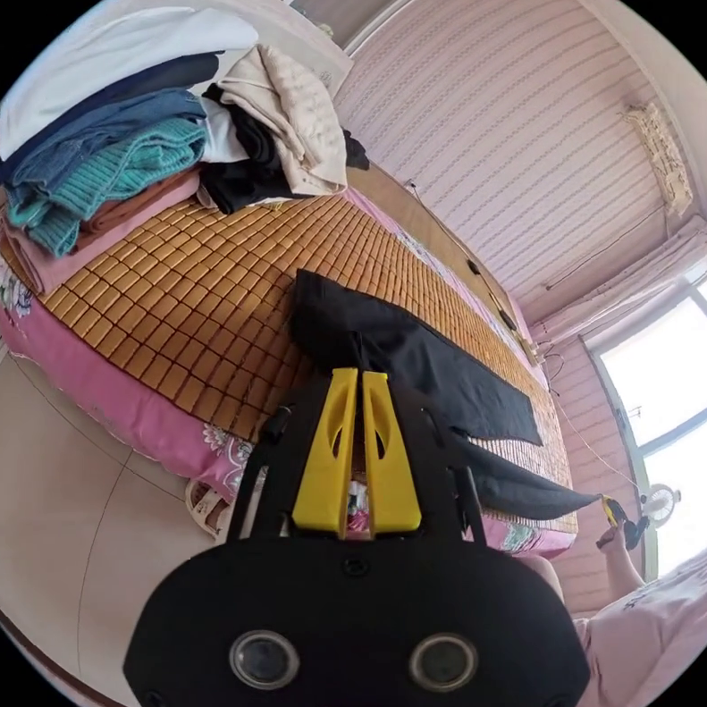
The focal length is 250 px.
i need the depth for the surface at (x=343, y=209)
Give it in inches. I'd estimate 32.9 in.
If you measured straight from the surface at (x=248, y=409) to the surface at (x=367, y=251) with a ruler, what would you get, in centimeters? Best guess: 62.2 cm.
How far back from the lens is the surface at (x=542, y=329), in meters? I'd estimate 2.258 m.
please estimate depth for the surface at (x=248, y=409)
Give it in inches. Roughly 12.5 in from the viewpoint.
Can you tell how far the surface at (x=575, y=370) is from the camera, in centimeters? 188.4 cm or so.
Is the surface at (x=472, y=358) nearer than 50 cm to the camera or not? no
